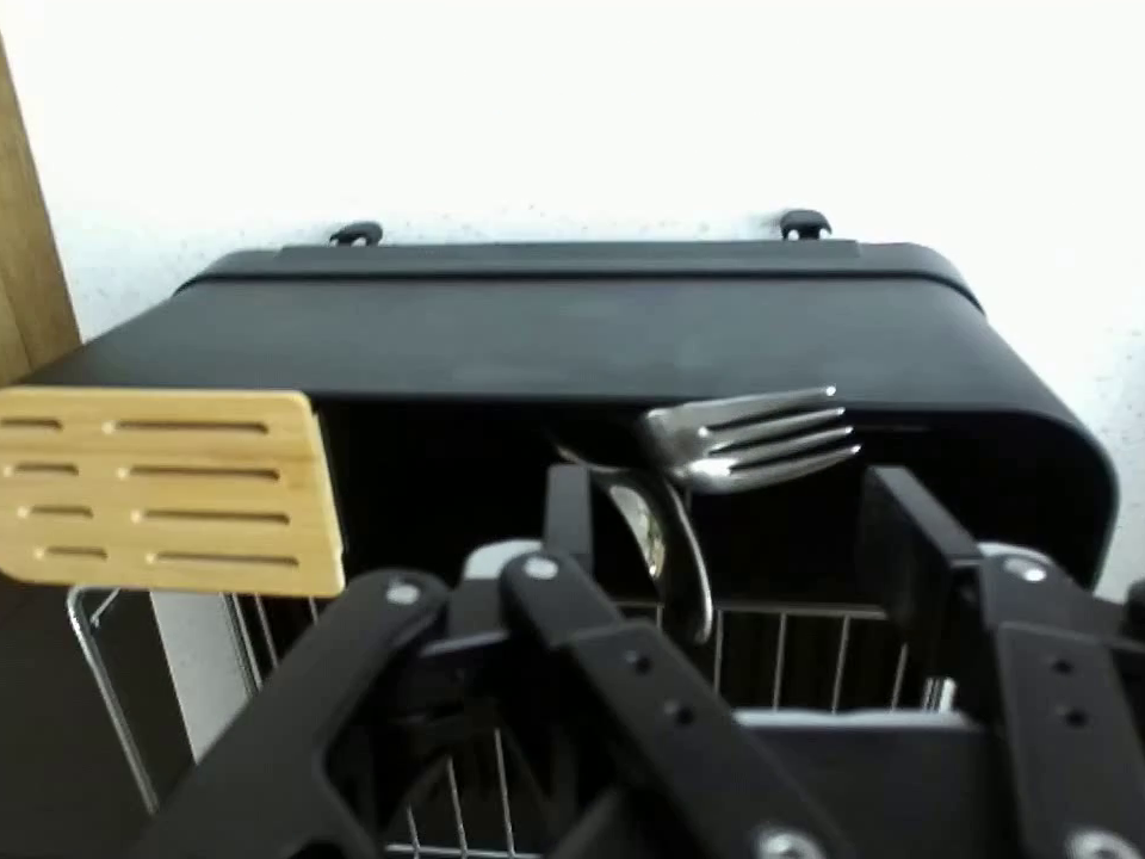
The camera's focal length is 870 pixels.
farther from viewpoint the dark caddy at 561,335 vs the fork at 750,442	dark caddy
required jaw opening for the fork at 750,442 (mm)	22
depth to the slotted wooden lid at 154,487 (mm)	240
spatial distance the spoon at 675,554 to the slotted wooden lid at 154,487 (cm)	14
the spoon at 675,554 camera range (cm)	23
